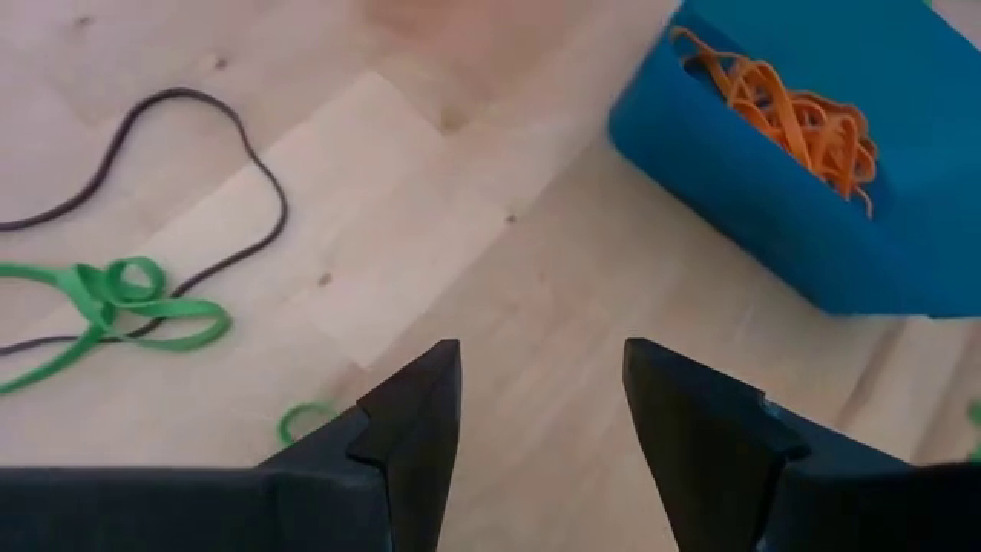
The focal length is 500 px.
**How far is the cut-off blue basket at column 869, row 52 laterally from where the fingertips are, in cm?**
right: 18.3

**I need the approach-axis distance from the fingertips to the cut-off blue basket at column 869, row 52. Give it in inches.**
7.2

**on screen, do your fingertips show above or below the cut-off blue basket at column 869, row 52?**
below

